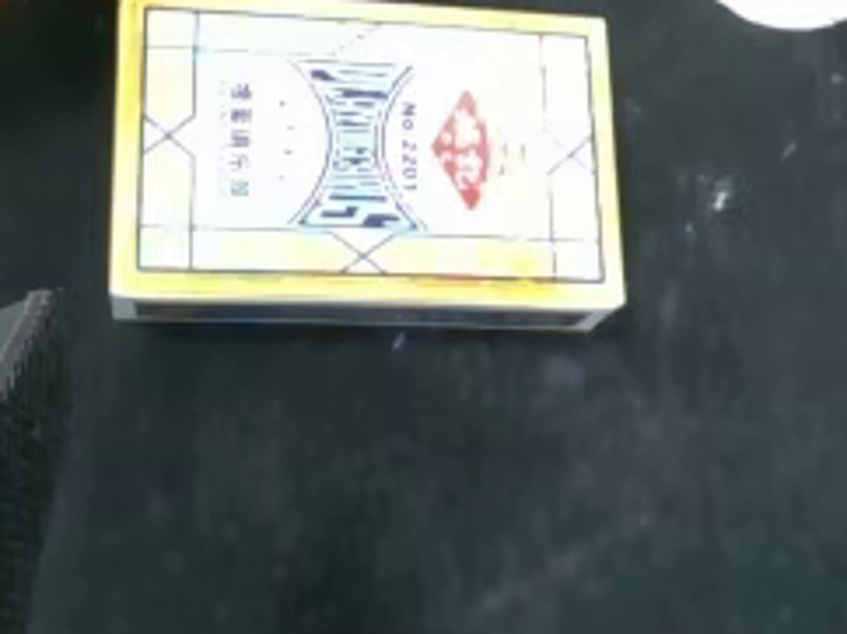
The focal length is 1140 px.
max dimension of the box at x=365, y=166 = 9 centimeters
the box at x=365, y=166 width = 6 centimeters
